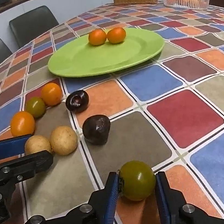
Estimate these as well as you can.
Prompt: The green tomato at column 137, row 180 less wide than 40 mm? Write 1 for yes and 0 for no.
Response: 1

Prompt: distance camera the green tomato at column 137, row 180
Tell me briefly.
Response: Roughly 109 mm from the viewpoint.

